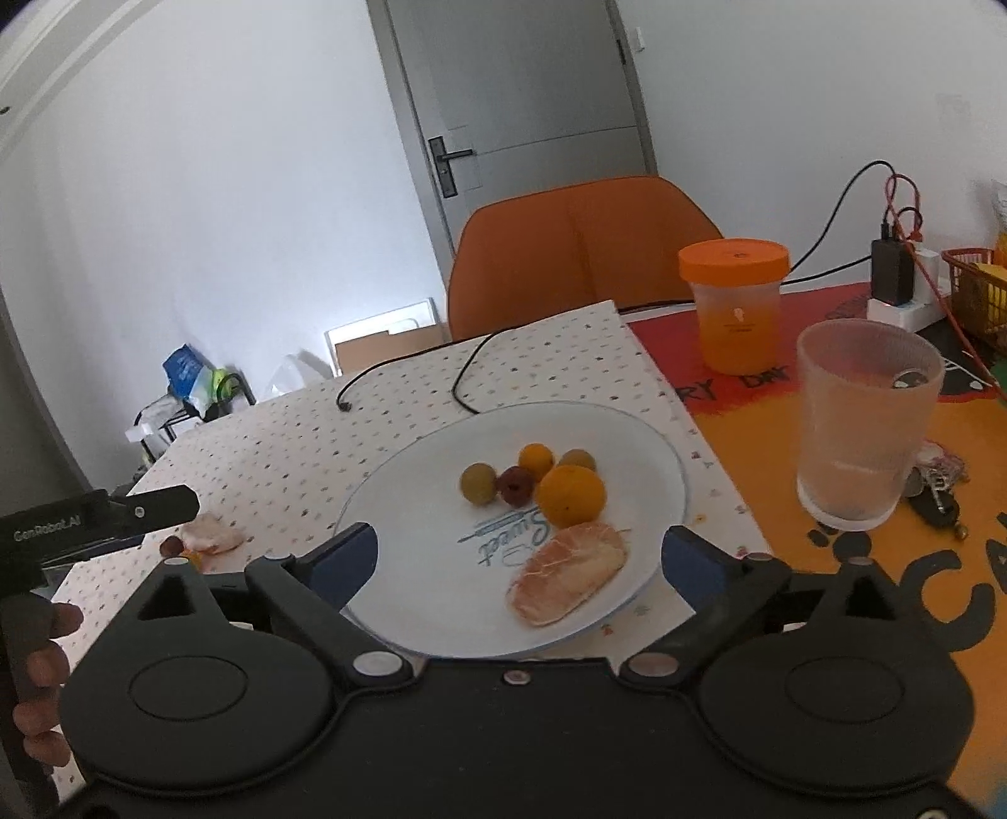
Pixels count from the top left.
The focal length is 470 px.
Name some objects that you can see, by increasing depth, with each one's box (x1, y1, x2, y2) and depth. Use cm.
- clear plastic cup: [797, 319, 945, 531]; 16.8 cm
- orange fruit: [536, 466, 607, 529]; 25.7 cm
- white plate: [337, 402, 687, 658]; 27.0 cm
- green fruit: [559, 449, 597, 472]; 29.3 cm
- dark red fruit: [497, 466, 535, 508]; 29.4 cm
- green fruit: [459, 463, 497, 506]; 30.0 cm
- orange fruit: [517, 443, 554, 482]; 30.7 cm
- dark red fruit: [160, 536, 184, 558]; 32.8 cm
- orange lidded container: [679, 238, 790, 375]; 33.9 cm
- black power adapter: [871, 222, 915, 306]; 35.3 cm
- brown chair: [448, 176, 723, 340]; 73.7 cm

